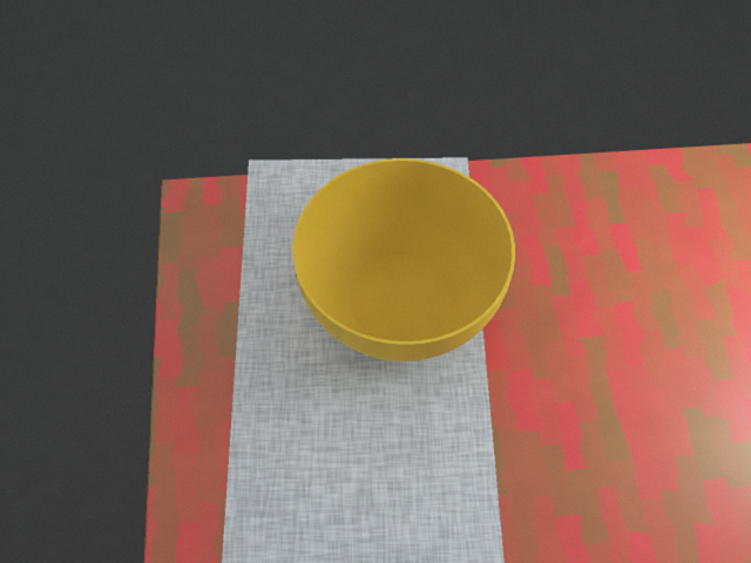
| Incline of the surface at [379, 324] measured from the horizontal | 0° |
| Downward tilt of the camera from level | 59° |
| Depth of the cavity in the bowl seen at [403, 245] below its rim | 11.0 cm |
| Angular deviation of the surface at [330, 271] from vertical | 42° |
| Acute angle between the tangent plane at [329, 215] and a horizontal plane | 73° |
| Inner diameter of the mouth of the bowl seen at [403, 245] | 23.0 cm |
